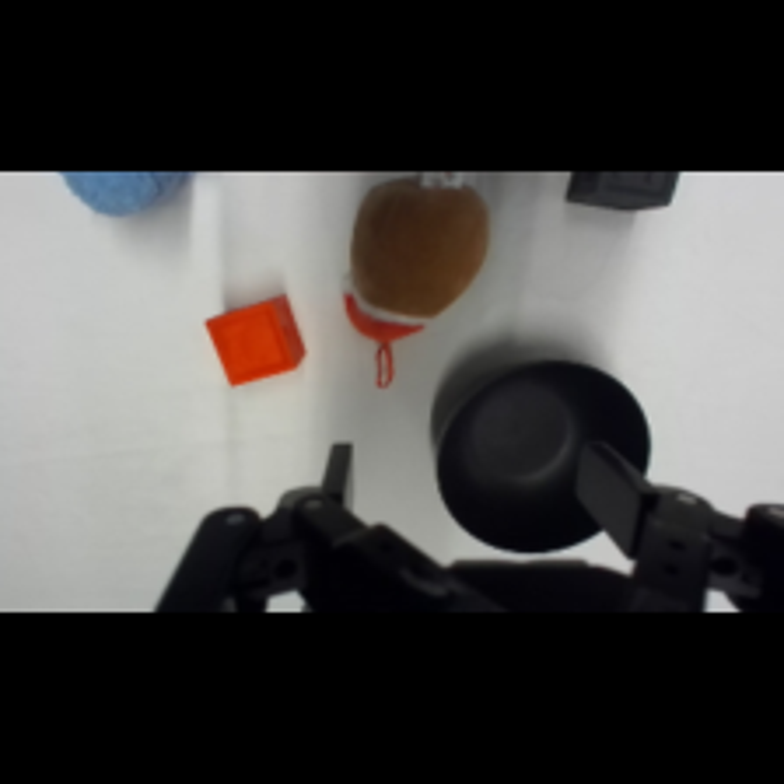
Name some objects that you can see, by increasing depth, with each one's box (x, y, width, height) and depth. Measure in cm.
1. brown plush toy: [346, 172, 144, 216], 27.6 cm
2. orange cube: [206, 298, 98, 87], 32.6 cm
3. black bowl: [438, 364, 213, 189], 40.7 cm

